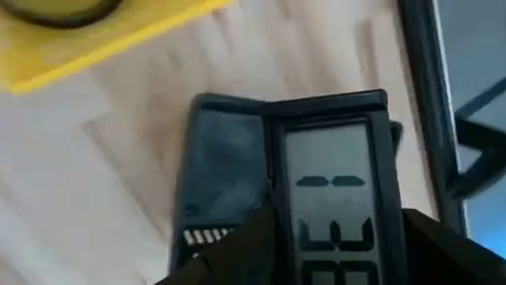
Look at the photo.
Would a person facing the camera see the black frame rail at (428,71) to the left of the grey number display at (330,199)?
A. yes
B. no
A.

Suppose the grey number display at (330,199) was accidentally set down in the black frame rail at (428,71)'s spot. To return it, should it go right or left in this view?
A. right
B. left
B.

